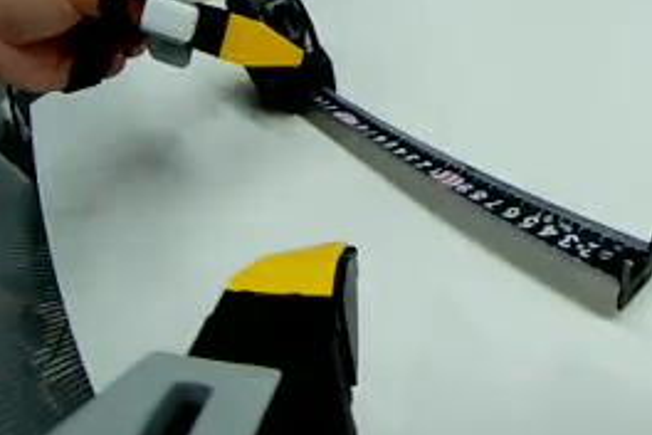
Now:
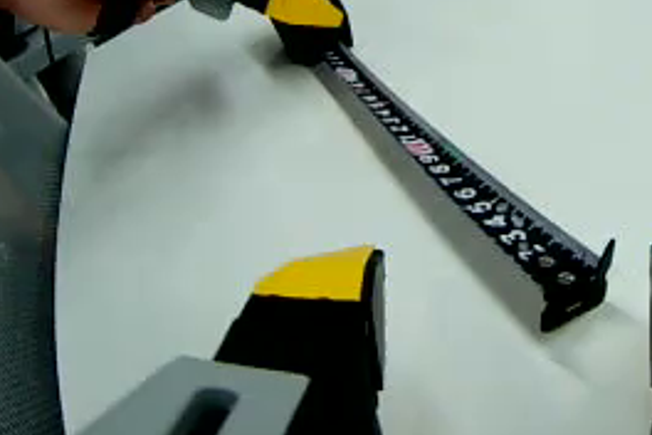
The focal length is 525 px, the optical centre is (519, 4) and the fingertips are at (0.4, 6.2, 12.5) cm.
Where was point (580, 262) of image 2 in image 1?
[633, 249]
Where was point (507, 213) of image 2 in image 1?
[554, 222]
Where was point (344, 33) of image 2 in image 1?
[324, 76]
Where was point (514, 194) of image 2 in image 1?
[557, 205]
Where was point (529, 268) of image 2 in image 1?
[594, 263]
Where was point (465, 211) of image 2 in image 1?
[516, 227]
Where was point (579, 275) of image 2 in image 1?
[635, 260]
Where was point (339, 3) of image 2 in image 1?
[315, 47]
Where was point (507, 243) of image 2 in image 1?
[565, 246]
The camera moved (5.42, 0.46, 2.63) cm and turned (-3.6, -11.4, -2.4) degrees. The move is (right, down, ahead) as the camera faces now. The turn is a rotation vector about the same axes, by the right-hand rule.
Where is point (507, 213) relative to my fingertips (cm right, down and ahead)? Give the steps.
Match in image 1: (554, 222)
Lens distortion: large, but it has little effect on this depth
Without the rotation = (554, 222) rotated by (3.6, 11.4, 2.4) degrees = (651, 194)
Disparity in x = 651 - 507 = 144 px
Pixels from centre = 651 - 519 = 132 px
Depth = (focal length * move right - pixels from centre * move ahead) / disparity = (525 * 5.42 - 132 * 2.63) / 144 = (2845.5 - 347.16) / 144 = 2498.34 / 144 = 17.3 cm
Right of the camera ≈ -0.4 cm
Down from the camera ≈ 7.4 cm
From the fingertips = (right, down, depth) - fingertips = (-0.4, 7.4, 17.3) - (0.4, 6.2, 12.5) = (-0.8, 1.2, 4.8) cm
Between the fingers? no
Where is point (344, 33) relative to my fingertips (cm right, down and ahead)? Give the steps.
Match in image 1: (324, 76)
Lens distortion: small
Without the rotation = (324, 76) rotated by (3.6, 11.4, 2.4) degrees = (435, 34)
Disparity in x = 435 - 344 = 91 px
Pixels from centre = 435 - 519 = -84 px
Depth = (focal length * move right - pixels from centre * move ahead) / disparity = (525 * 5.42 - (-84) * 2.63) / 91 = (2845.5 - (-220.92)) / 91 = 3066.42 / 91 = 33.7 cm
Right of the camera ≈ -11.7 cm
Down from the camera ≈ 1.9 cm
From the fingertips = (right, down, depth) - fingertips = (-11.7, 1.9, 33.7) - (0.4, 6.2, 12.5) = (-12.1, -4.3, 21.2) cm
Between the fingers? no
